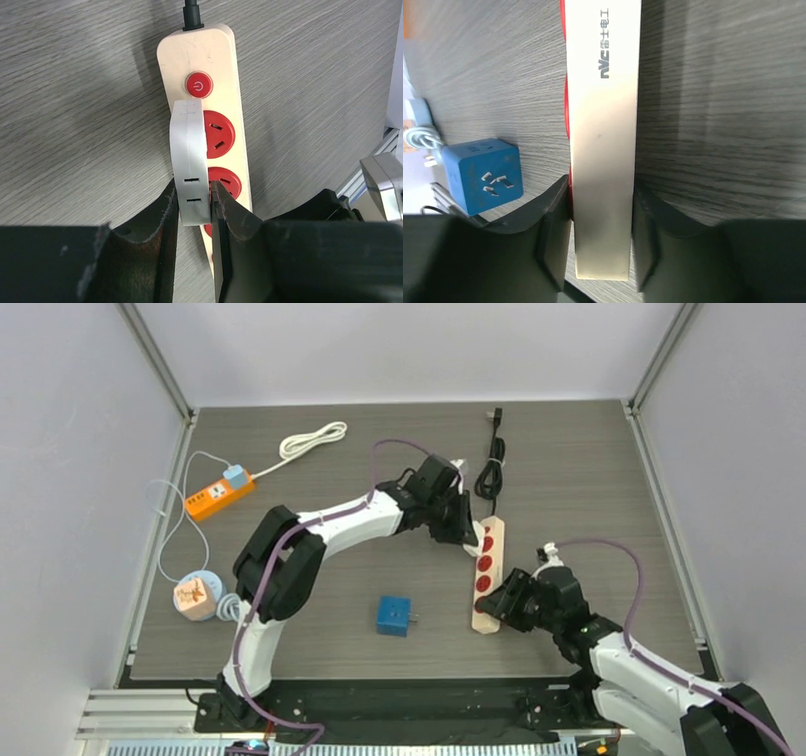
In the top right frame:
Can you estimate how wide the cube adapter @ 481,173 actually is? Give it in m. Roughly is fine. 0.07
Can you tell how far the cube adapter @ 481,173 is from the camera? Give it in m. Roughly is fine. 0.24
